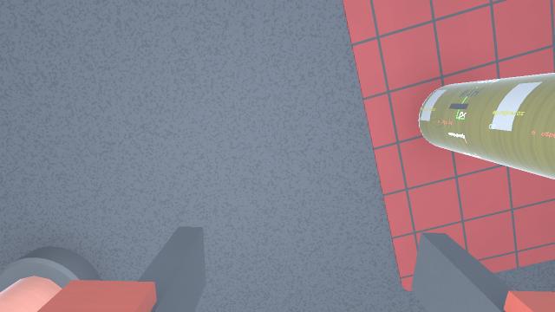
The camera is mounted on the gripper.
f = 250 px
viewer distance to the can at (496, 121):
13.6 cm
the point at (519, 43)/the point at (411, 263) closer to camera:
The point at (519, 43)
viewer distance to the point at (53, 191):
23.8 cm
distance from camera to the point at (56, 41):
21.0 cm
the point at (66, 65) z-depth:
21.4 cm
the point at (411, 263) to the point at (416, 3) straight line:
23.0 cm
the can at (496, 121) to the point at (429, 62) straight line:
9.3 cm
